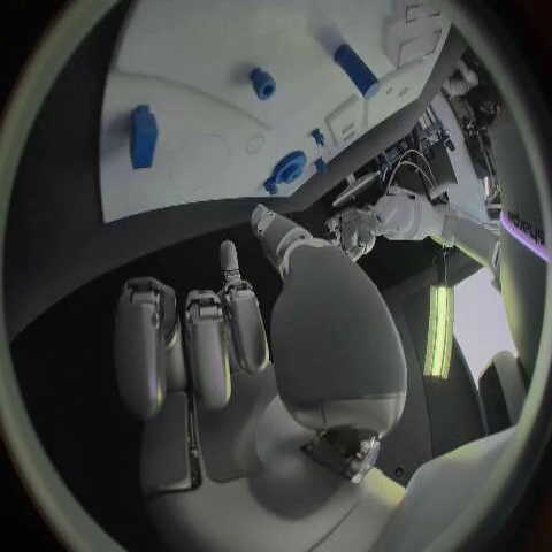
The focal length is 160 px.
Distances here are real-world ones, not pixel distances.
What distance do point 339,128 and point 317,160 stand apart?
0.300 ft

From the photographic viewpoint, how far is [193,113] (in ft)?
0.26

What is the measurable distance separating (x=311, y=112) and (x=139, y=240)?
253 millimetres

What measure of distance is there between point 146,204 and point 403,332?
2.73 m

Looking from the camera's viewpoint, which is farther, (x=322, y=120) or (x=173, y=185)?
(x=322, y=120)

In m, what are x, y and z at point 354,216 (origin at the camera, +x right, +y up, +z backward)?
(0.185, 0.105, -0.309)

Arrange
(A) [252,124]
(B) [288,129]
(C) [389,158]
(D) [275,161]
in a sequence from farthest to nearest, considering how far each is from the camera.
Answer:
1. (C) [389,158]
2. (D) [275,161]
3. (B) [288,129]
4. (A) [252,124]

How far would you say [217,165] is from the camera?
0.15m

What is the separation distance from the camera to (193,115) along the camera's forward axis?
0.263 ft

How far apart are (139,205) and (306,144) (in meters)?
0.23

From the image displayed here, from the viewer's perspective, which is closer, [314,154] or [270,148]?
[270,148]

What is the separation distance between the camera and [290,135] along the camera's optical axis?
0.17 metres

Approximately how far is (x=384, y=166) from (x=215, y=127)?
5.097ft

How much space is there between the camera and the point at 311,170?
31.4 cm

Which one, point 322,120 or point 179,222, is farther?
point 179,222

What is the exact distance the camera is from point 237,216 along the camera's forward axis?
334 mm

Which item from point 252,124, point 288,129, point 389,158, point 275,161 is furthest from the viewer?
point 389,158

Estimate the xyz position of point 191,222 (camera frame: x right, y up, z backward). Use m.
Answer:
(-0.130, 0.069, -0.228)

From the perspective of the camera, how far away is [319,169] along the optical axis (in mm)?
285

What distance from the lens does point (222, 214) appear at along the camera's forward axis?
0.915 feet

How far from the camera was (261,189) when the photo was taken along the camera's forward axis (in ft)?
0.87

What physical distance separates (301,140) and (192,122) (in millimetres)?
160

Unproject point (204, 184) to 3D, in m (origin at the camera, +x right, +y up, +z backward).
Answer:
(-0.079, 0.085, -0.160)
